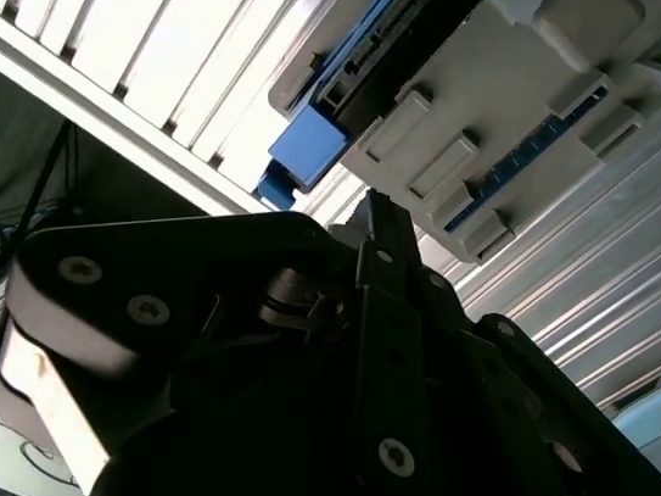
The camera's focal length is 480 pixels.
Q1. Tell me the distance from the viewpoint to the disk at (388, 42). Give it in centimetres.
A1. 17 centimetres.

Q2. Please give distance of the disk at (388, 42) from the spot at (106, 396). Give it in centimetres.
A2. 15 centimetres.

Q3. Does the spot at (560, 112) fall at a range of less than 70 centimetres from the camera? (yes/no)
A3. Yes.

